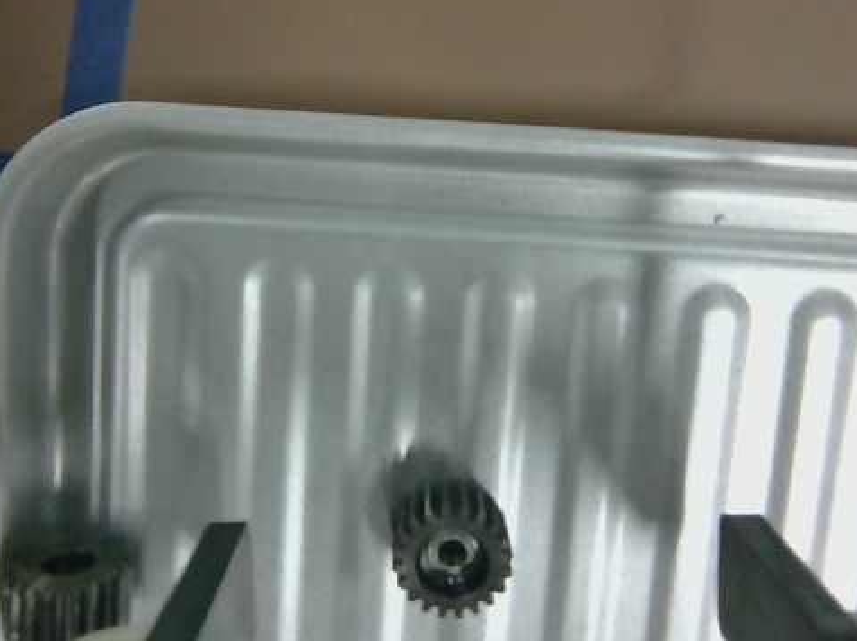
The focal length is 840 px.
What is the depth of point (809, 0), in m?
0.150
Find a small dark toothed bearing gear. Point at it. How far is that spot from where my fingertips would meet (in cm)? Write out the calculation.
Where the fingertips would meet: at (480, 543), depth ≈ 16.0 cm
Small dark toothed bearing gear: at (448, 528), depth ≈ 14.8 cm
Ahead = object depth - fingertip depth = 14.8 - 16.0 = -1.2 cm
Right of the fingertips ≈ -0.7 cm
Down from the fingertips ≈ -0.7 cm
Straight-line distance = √(ahead² + right² + down²) = √((-1.2)² + (-0.7)² + (-0.7)²) = 1.6 cm
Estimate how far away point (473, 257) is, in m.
0.153
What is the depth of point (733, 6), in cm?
15.0
